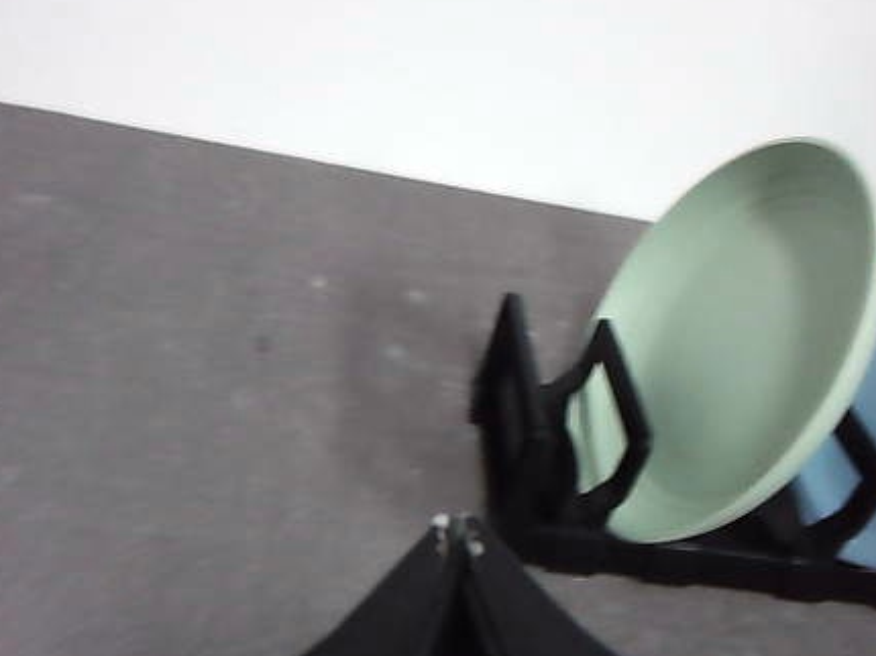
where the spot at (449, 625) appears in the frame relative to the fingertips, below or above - Below
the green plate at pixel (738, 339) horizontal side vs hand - Right
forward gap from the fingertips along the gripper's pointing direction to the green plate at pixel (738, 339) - 0.310m
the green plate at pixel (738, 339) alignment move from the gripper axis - 0.136m right, 0.075m down
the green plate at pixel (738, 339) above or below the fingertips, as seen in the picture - Above
